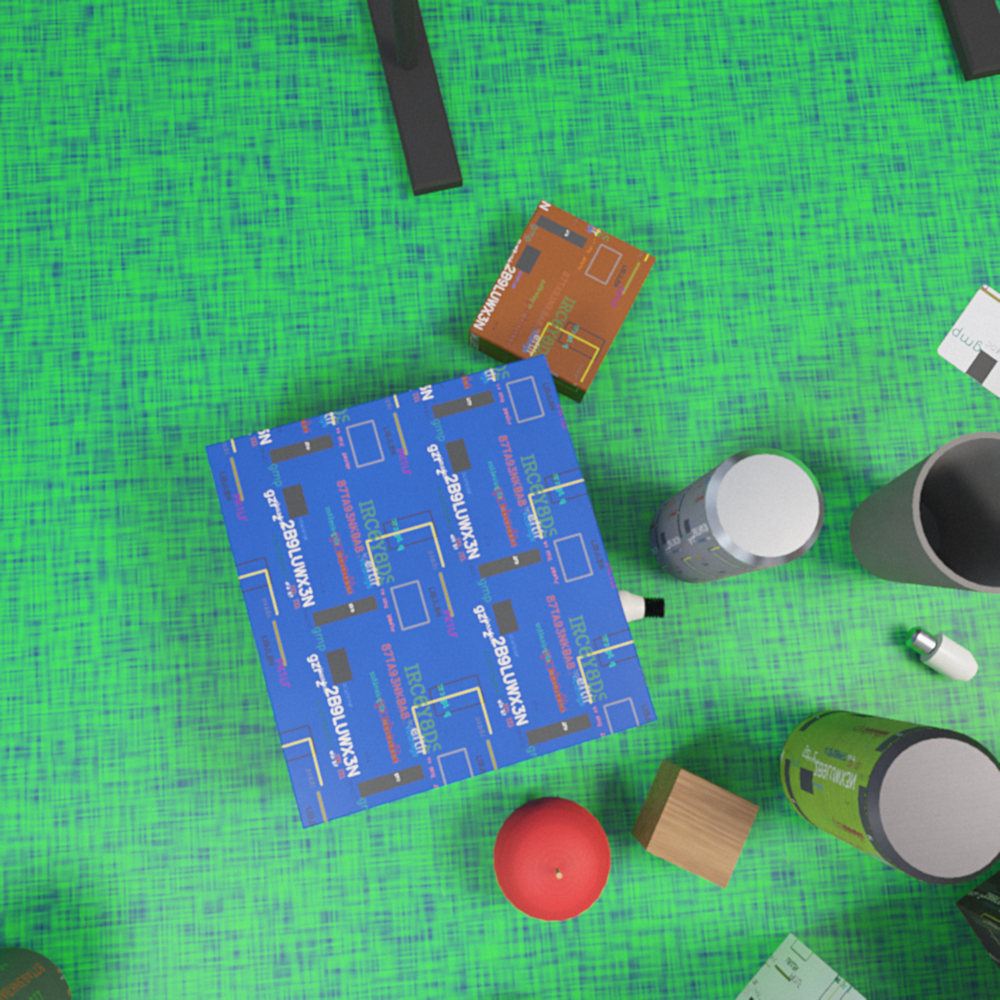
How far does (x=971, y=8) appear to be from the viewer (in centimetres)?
59.2

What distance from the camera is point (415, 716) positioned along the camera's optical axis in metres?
0.444

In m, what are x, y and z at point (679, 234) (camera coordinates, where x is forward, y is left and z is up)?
(0.575, -0.108, 0.160)

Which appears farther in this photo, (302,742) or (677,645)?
(677,645)

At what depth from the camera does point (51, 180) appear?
0.563 meters

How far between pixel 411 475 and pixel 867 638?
28.1 centimetres

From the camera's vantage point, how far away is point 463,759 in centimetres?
44.2

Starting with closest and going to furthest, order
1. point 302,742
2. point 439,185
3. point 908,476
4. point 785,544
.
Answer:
point 785,544
point 302,742
point 908,476
point 439,185

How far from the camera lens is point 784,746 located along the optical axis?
528 millimetres

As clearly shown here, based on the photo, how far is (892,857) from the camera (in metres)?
0.411

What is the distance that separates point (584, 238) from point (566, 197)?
4.9cm

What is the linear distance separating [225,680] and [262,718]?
1.15 inches

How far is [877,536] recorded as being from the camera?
0.504m

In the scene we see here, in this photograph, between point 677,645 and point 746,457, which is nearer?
point 746,457

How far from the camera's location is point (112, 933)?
1.656ft

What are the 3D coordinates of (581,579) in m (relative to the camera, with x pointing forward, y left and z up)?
(0.457, -0.039, -0.038)

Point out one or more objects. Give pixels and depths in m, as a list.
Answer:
- cup (945,520): 0.544 m
- box (427,589): 0.453 m

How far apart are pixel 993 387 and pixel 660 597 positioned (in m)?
0.238
